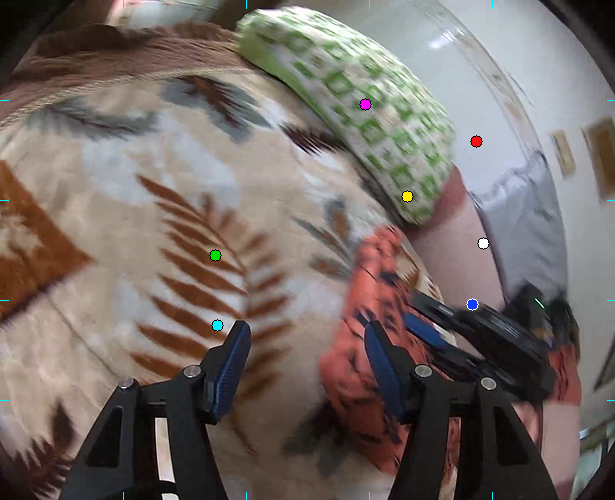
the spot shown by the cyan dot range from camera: 14.2 cm
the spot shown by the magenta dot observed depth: 29.1 cm
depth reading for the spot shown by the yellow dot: 38.3 cm
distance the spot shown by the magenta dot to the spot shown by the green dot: 31.2 cm
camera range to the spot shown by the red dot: 55.5 cm
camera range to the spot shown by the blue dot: 57.9 cm
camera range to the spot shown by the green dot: 16.1 cm
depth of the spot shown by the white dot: 54.8 cm
